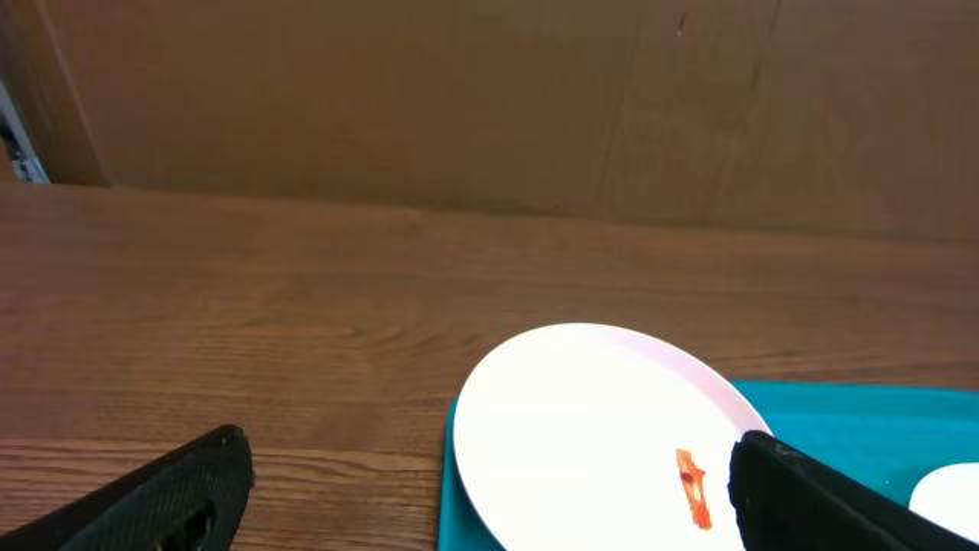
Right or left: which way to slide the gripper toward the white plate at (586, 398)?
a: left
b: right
b
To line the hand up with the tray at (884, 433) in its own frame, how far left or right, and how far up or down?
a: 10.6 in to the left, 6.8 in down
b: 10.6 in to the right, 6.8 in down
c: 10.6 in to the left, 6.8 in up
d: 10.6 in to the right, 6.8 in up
b
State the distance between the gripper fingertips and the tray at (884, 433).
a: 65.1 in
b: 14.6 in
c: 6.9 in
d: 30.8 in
b
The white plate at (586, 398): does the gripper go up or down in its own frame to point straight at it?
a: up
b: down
b
